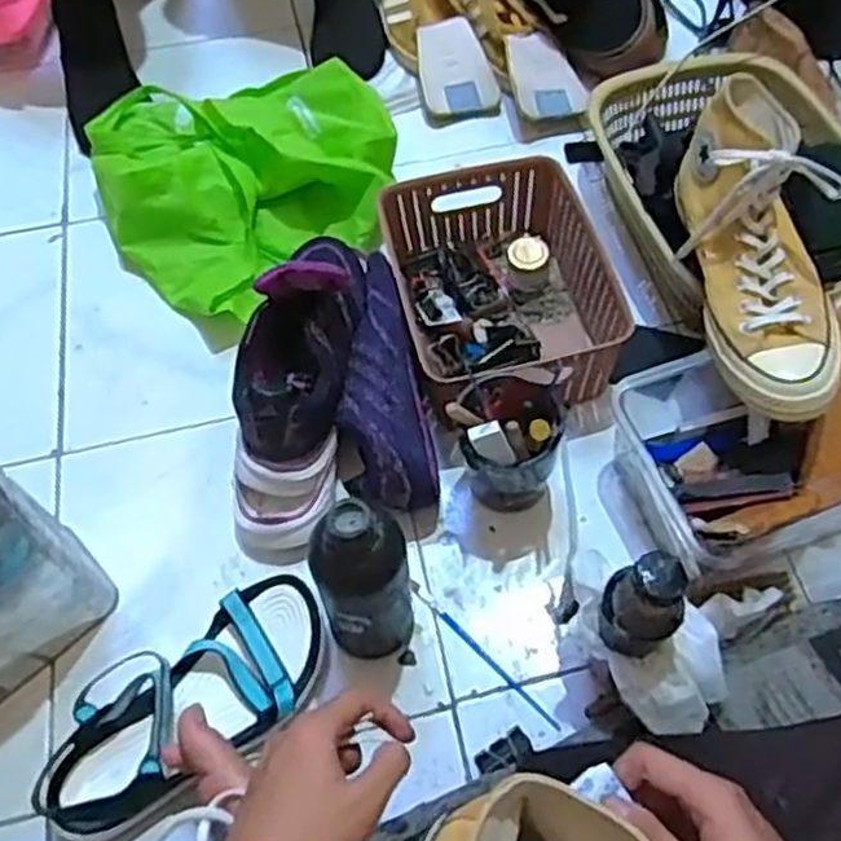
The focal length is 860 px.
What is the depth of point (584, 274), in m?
0.780
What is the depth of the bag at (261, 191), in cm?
92.0
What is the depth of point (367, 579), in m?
0.586
